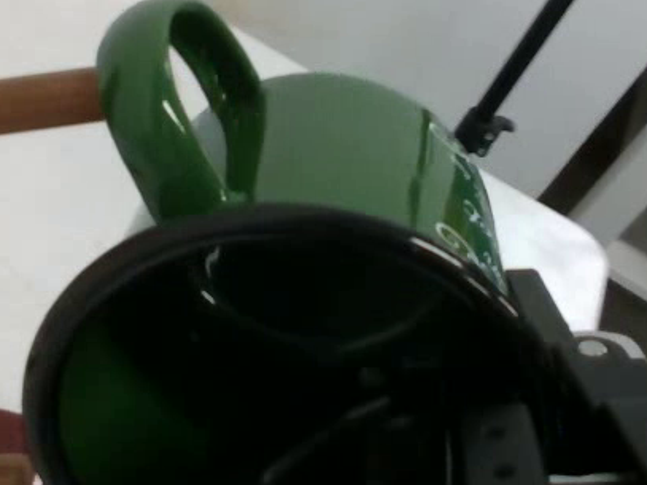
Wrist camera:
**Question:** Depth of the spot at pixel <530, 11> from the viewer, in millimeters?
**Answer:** About 1008 millimeters.

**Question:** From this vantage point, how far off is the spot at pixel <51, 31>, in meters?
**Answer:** About 0.590 meters.

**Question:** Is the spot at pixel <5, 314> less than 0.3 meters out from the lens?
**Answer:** No.

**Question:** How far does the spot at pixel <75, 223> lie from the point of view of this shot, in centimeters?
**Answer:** About 51.0 centimeters.

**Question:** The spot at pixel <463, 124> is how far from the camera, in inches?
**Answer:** About 32.6 inches.

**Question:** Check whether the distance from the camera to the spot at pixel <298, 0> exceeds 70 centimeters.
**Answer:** Yes.

